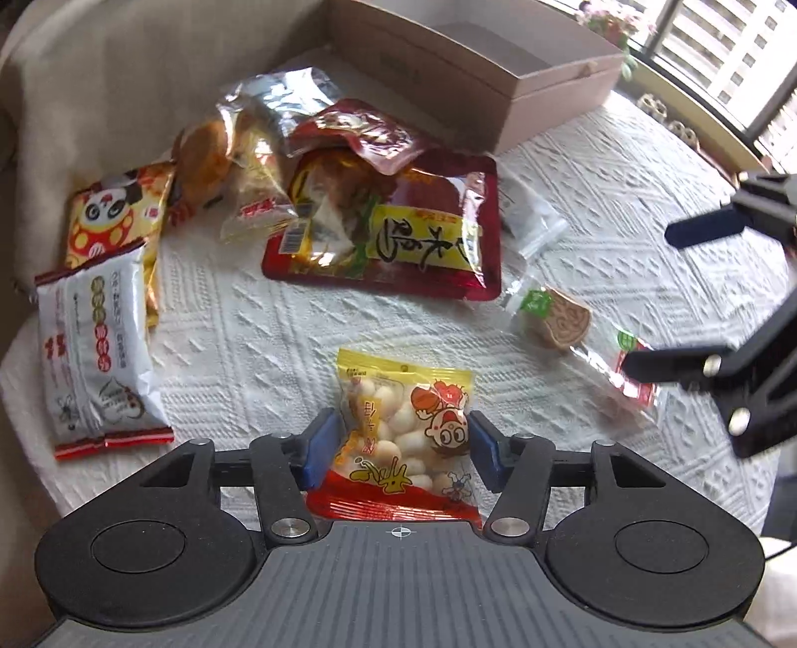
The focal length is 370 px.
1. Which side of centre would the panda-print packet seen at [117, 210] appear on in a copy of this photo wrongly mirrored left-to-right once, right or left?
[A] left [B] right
[B] right
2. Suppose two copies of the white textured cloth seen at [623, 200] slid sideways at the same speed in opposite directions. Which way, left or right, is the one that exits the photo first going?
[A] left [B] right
[B] right
